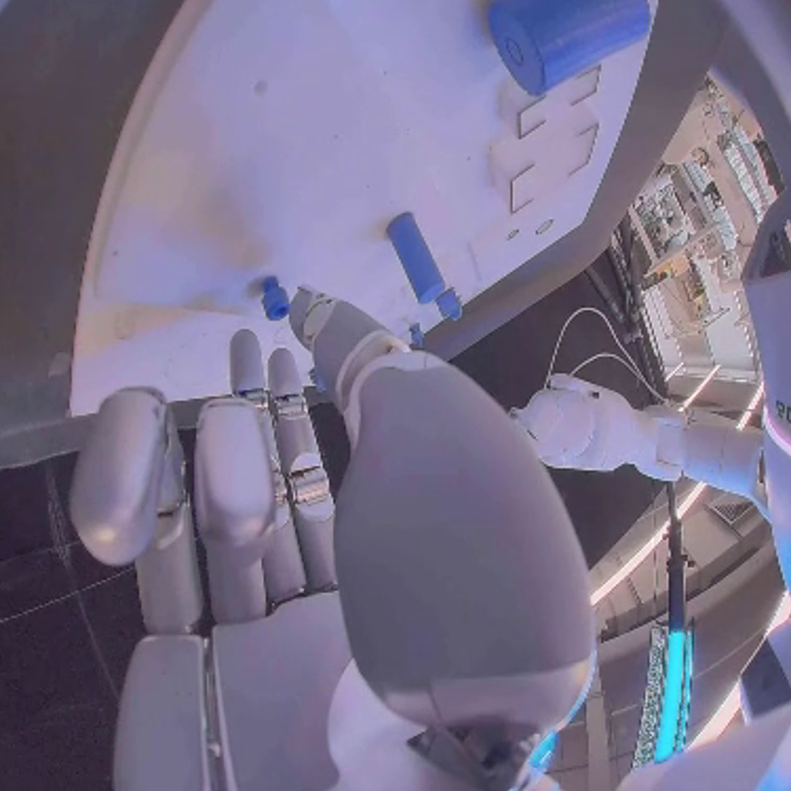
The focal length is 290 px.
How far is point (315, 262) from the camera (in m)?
0.16
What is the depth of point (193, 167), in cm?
7.6
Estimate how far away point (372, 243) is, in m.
0.17
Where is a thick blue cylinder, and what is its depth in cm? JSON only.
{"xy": [410, 243], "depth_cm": 13.4}
